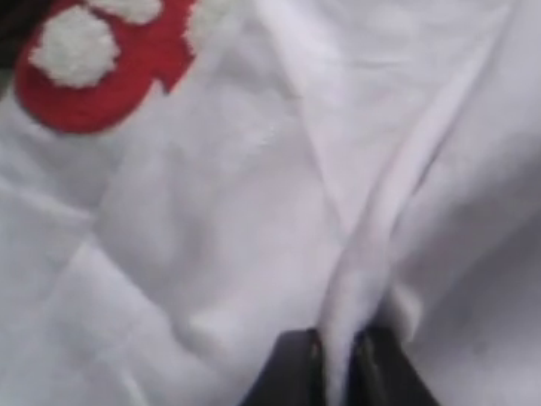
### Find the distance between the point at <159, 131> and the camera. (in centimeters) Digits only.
18.1

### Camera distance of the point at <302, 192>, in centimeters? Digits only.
17.8

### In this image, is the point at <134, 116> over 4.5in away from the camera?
yes

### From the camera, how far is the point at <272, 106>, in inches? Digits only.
7.1

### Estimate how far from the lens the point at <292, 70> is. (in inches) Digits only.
7.1

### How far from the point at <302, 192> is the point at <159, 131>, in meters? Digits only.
0.038

